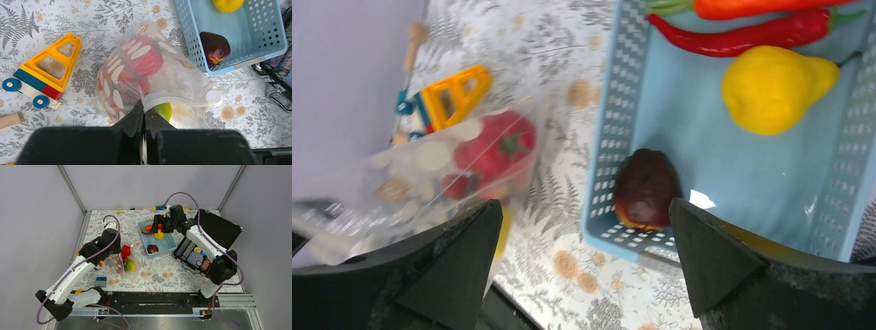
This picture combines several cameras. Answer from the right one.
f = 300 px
fingertip proximity the red chili @ (x=746, y=38) or the dark red fruit @ (x=645, y=189):
the dark red fruit
the yellow pear @ (x=774, y=86) side-to-side offset:
14.9 cm right
